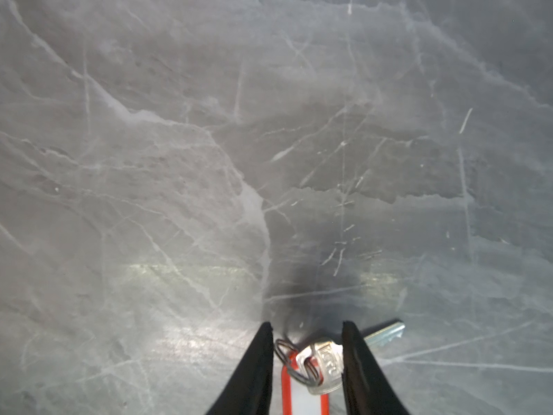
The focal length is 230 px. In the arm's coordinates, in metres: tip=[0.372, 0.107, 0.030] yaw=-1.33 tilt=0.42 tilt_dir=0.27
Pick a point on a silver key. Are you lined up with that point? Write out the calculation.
Silver key: pixel (325, 362)
Spot straight below the gripper: (305, 310)
Gap right in the image ≈ 0.010 m
Gap up in the image ≈ -0.023 m
Image right, in the arm's axes = (cos(yaw), sin(yaw)) = (cos(-1.33), sin(-1.33)) = (0.238, -0.971)
Image up, in the arm's axes = (-sin(yaw), cos(yaw)) = (0.971, 0.238)
Move = gap right × image right + gap up × image up = 0.010 × (0.238, -0.971) + (-0.023) × (0.971, 0.238) = (-0.020, -0.015) m
Target = tip + move = (0.372, 0.107) + (-0.020, -0.015) = (0.352, 0.092) m
Distance to move = √((-0.020)² + (-0.015)²) = 0.025 m
Lined up (within 0.02 m)? 0.025 ≥ 0.02, so no
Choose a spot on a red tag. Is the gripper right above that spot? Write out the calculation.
Red tag: pixel (303, 395)
Spot straight below the gripper: (305, 310)
Gap right in the image ≈ 0.000 m
Gap up in the image ≈ -0.038 m
Image right, in the arm's axes = (cos(yaw), sin(yaw)) = (cos(-1.33), sin(-1.33)) = (0.238, -0.971)
Image up, in the arm's axes = (-sin(yaw), cos(yaw)) = (0.971, 0.238)
Move = gap right × image right + gap up × image up = 0.000 × (0.238, -0.971) + (-0.038) × (0.971, 0.238) = (-0.037, -0.009) m
Target = tip + move = (0.372, 0.107) + (-0.037, -0.009) = (0.335, 0.098) m
Distance to move = √((-0.037)² + (-0.009)²) = 0.038 m
Lined up (within 0.02 m)? 0.038 ≥ 0.02, so no
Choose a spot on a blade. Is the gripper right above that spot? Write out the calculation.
Blade: pixel (385, 332)
Spot straight below the gripper: (305, 310)
Gap right in the image ≈ 0.040 m
Gap up in the image ≈ -0.010 m
Image right, in the arm's axes = (cos(yaw), sin(yaw)) = (cos(-1.33), sin(-1.33)) = (0.238, -0.971)
Image up, in the arm's axes = (-sin(yaw), cos(yaw)) = (0.971, 0.238)
Move = gap right × image right + gap up × image up = 0.040 × (0.238, -0.971) + (-0.010) × (0.971, 0.238) = (0.000, -0.041) m
Target = tip + move = (0.372, 0.107) + (0.000, -0.041) = (0.372, 0.066) m
Distance to move = √(0.000² + (-0.041)²) = 0.041 m
Lined up (within 0.02 m)? 0.041 ≥ 0.02, so no
